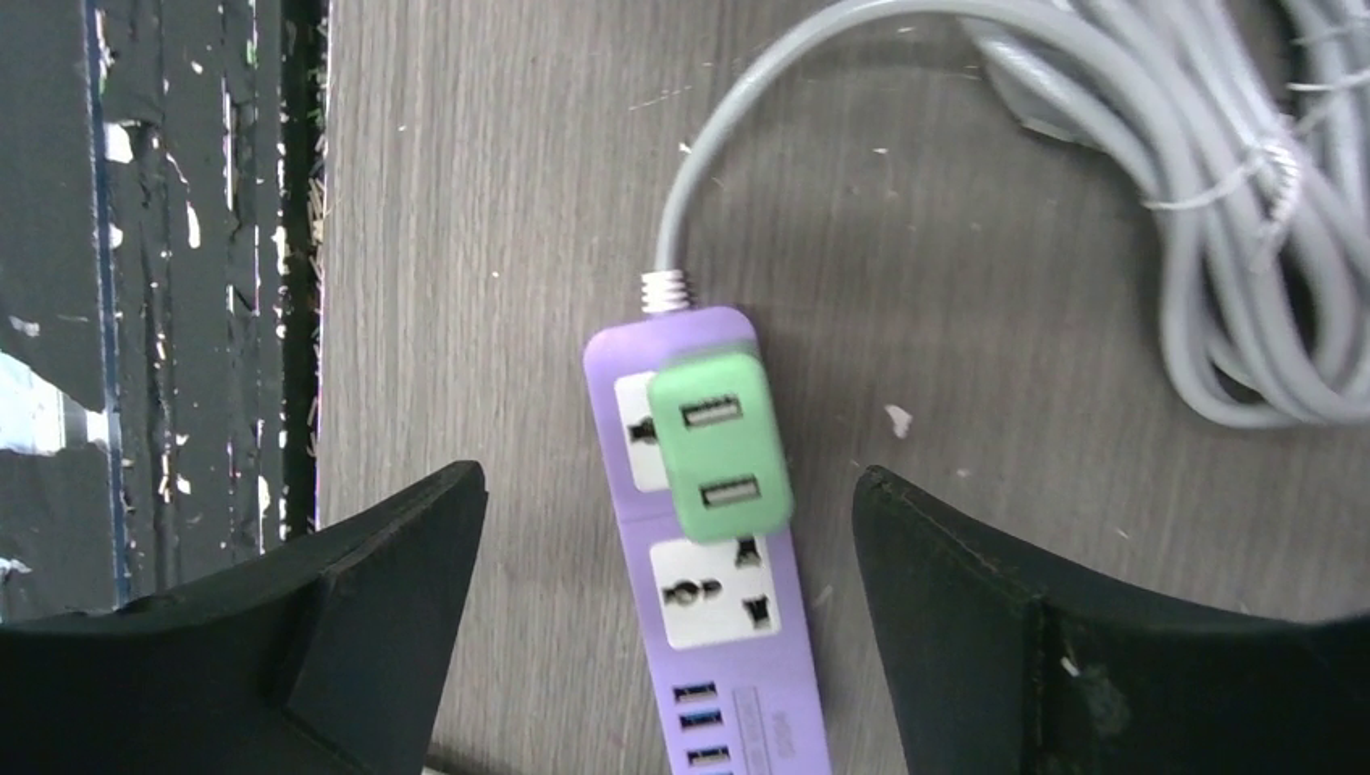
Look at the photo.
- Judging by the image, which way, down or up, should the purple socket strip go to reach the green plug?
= up
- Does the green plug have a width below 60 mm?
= yes
